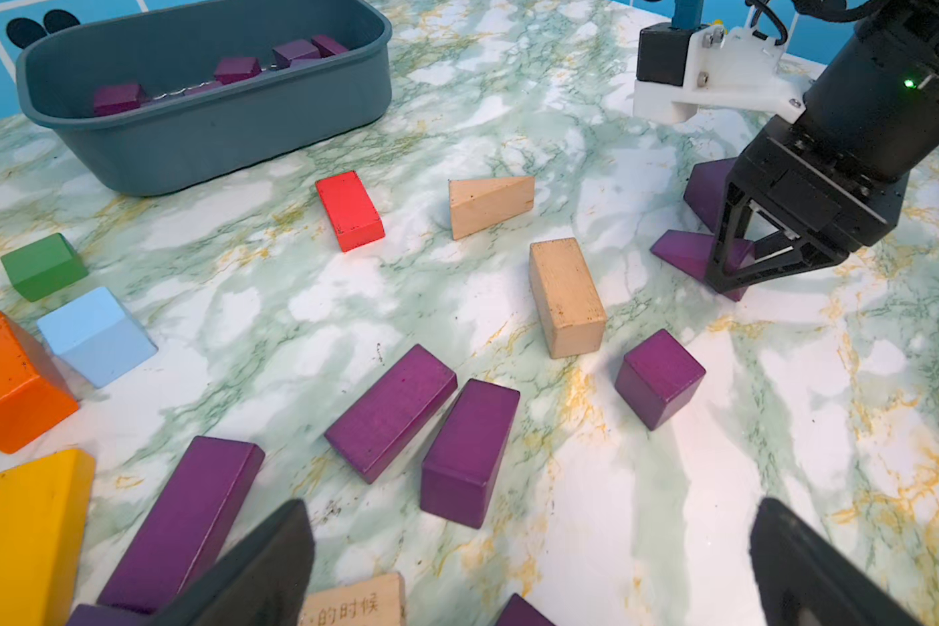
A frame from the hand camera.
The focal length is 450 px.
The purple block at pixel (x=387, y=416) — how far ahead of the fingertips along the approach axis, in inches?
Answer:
3.9 in ahead.
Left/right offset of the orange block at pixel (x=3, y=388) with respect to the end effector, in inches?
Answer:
My estimate is 9.1 in to the left.
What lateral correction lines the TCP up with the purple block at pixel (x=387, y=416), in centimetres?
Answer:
Looks like 6.4 cm to the left.
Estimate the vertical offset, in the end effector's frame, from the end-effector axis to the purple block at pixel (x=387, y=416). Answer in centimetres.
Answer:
The gripper should go 6.7 cm down.
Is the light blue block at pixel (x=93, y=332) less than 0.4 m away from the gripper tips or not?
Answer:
yes
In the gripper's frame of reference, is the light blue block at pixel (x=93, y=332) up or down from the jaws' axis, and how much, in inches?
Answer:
It's 1.5 in down in the gripper's frame.
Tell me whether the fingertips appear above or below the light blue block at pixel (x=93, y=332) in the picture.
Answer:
The fingertips appear below the light blue block at pixel (x=93, y=332) in the picture.
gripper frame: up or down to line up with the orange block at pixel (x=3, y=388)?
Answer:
You'd move down.
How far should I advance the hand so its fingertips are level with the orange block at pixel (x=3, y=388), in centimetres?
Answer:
Something like 9.3 cm.
